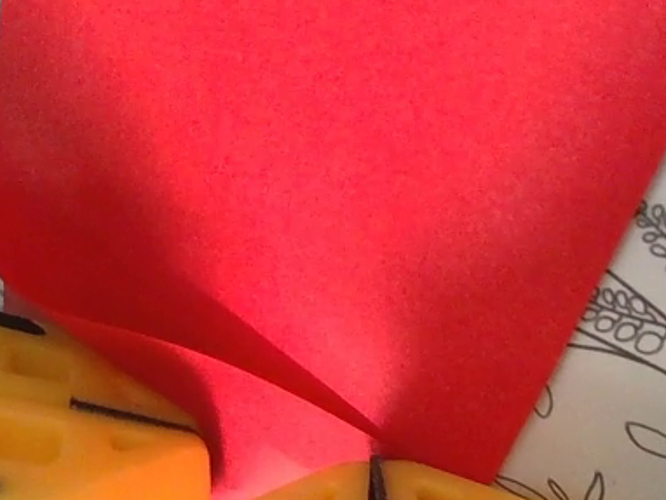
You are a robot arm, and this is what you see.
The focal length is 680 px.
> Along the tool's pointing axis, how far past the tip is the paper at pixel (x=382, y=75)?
Around 6 mm forward.
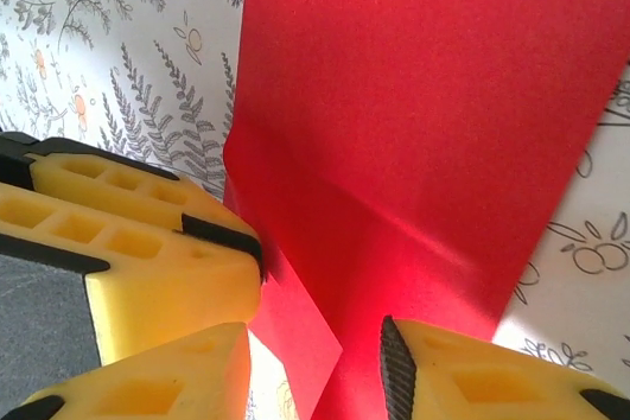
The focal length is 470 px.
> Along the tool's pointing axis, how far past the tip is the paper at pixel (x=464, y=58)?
Around 21 mm forward.
